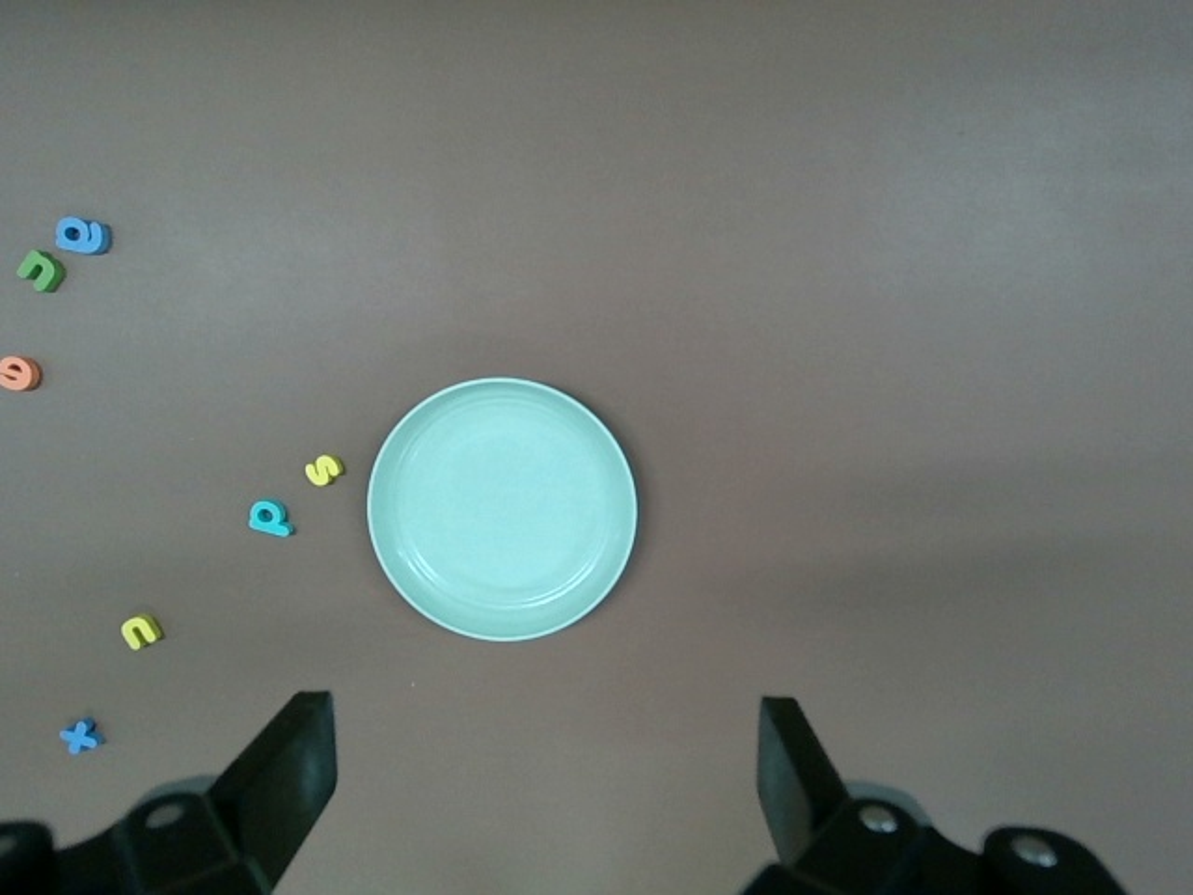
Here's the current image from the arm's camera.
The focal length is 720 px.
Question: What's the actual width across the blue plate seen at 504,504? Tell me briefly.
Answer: 19.8 cm, roughly.

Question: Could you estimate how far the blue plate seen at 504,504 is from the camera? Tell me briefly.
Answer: Somewhere near 55.2 cm.

